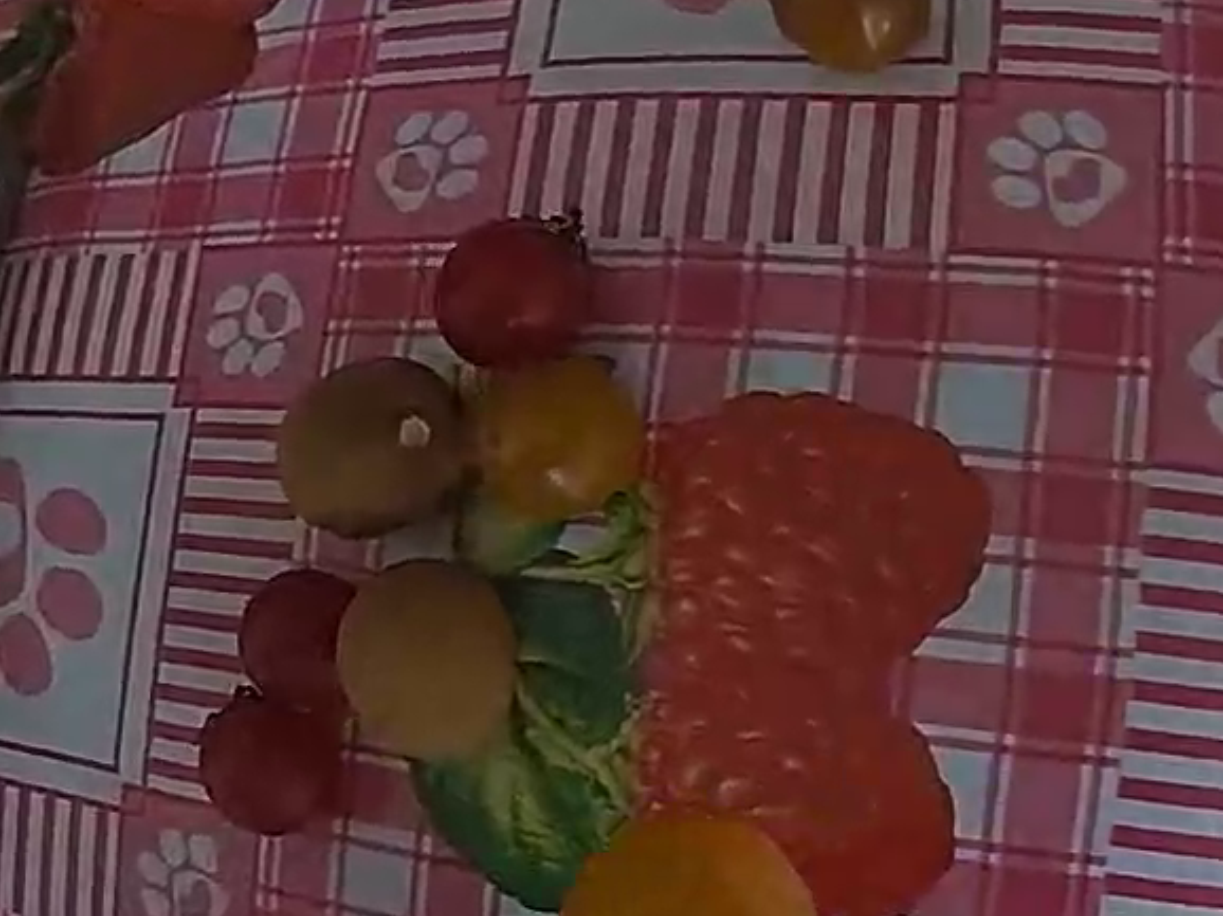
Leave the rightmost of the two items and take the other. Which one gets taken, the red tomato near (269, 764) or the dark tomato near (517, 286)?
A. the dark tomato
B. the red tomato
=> B
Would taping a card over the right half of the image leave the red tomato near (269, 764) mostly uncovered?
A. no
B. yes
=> B
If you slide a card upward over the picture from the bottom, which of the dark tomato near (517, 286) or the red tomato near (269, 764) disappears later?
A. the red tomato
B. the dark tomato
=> B
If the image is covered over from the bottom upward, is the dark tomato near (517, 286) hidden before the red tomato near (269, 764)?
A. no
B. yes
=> A
